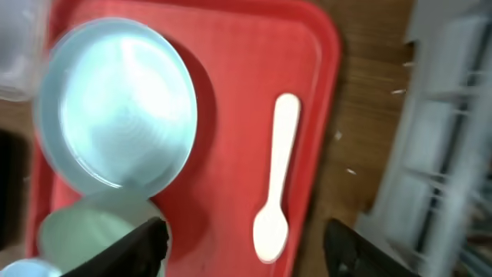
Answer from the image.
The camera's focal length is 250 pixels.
Prompt: How much more forward travel do the fingers need to be level with the spoon at <270, 226>, in centimeters?
Response: 11 centimetres

Prompt: Is the spoon at <270, 226> to your left, gripper-wise? Reply YES or NO.
Response: NO

